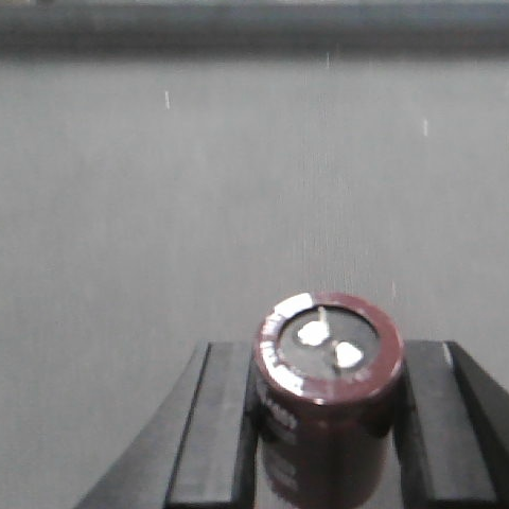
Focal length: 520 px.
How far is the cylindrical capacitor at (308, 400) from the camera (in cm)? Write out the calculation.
True size ≈ 2.4 cm
Endpoints: (261, 400), (393, 400)
Size in pixels = 393 − 261 = 132 px
Distance from the camera = focal length × true size ÷ size in pixels = 520 × 2.4 ÷ 132 = 9.5 cm
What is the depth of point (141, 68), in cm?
66.2
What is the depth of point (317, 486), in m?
0.106
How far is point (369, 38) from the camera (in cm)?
69.9
